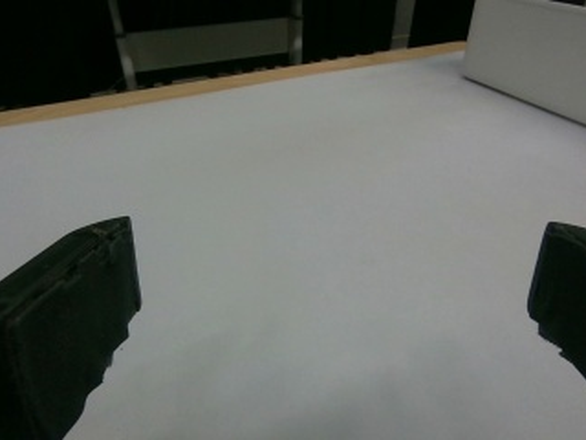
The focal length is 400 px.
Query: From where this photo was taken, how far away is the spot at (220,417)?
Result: I'd say 6.1 inches.
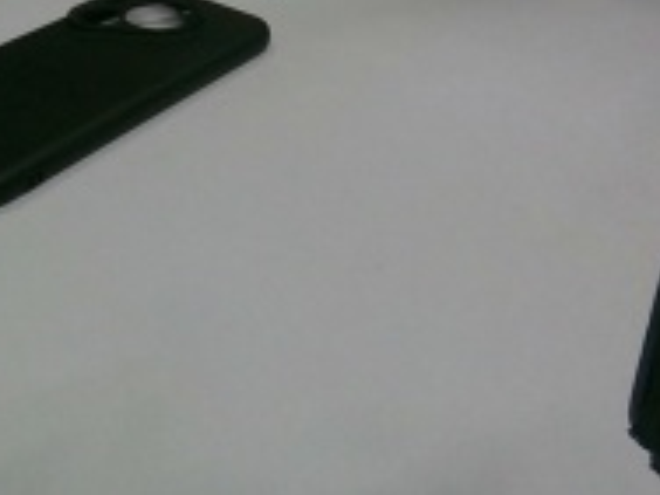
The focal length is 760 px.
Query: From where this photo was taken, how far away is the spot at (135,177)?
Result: I'd say 10.0 inches.
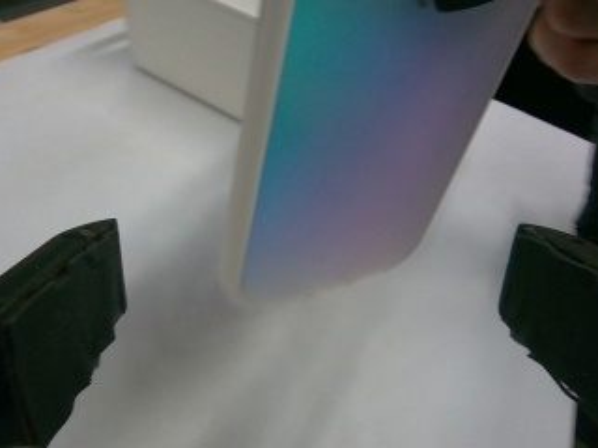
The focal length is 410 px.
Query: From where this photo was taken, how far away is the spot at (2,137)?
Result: I'd say 11.2 inches.
